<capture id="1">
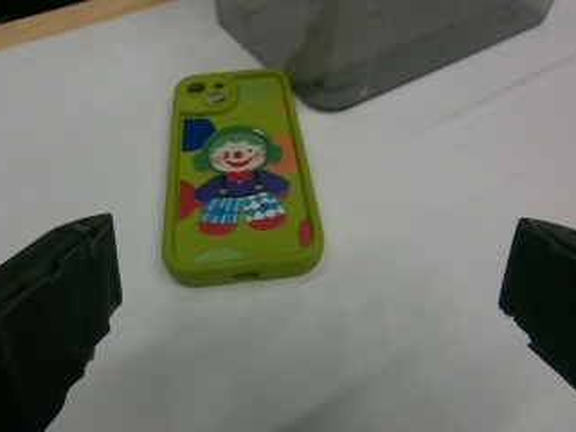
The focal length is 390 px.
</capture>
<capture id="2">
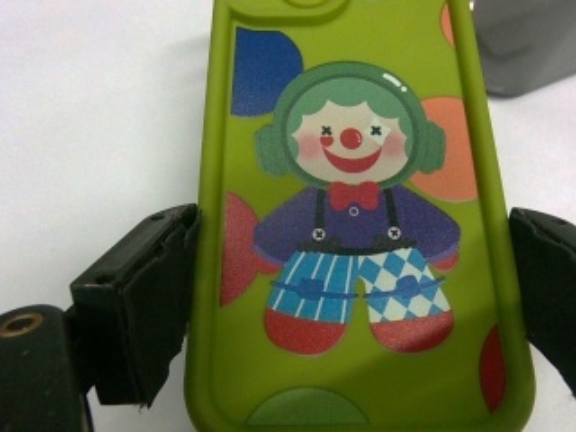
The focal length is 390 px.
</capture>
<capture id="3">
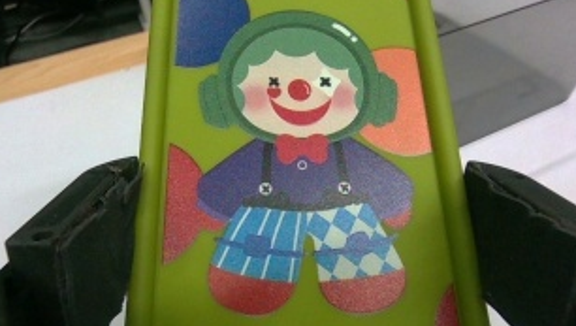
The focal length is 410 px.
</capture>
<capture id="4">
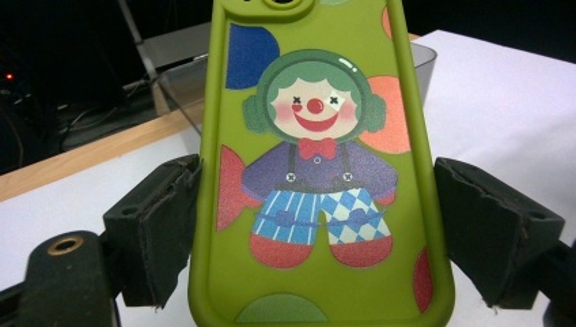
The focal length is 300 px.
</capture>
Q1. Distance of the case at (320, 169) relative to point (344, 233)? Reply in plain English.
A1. They're about 2.0 centimeters apart.

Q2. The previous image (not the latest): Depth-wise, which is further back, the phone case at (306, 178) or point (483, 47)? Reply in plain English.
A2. Point (483, 47) lies farther out.

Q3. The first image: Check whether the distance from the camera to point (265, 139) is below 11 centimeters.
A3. No.

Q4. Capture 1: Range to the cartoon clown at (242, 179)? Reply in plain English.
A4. Around 20.7 centimeters.

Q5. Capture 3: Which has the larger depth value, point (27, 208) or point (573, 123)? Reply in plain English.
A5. point (573, 123)

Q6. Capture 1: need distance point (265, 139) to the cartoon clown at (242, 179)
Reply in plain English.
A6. It's about 3.2 centimeters.

